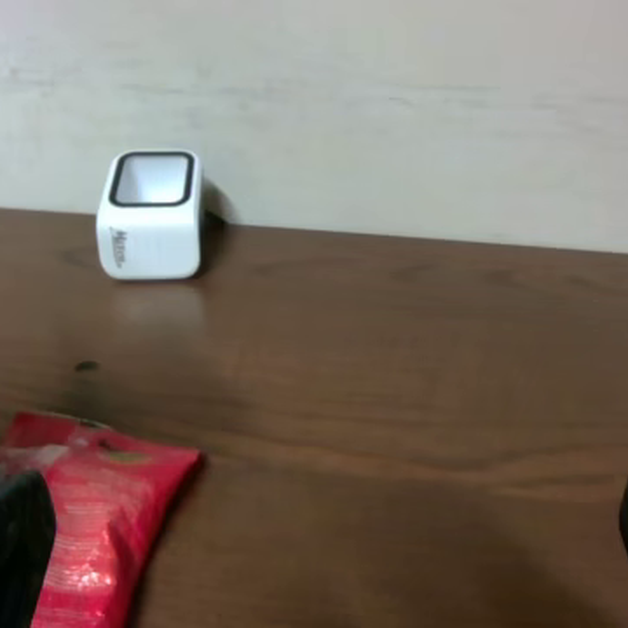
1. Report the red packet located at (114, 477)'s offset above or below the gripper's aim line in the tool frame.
Down 0.112 meters
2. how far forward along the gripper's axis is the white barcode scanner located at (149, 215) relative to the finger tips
0.396 meters
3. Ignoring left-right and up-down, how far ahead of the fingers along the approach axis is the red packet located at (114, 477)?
0.139 meters
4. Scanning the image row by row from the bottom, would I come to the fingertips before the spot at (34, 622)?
No
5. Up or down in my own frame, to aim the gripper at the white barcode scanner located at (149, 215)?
Down
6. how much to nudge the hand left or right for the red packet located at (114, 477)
Left 0.102 meters
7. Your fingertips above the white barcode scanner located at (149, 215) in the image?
No
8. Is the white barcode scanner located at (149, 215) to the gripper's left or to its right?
Left
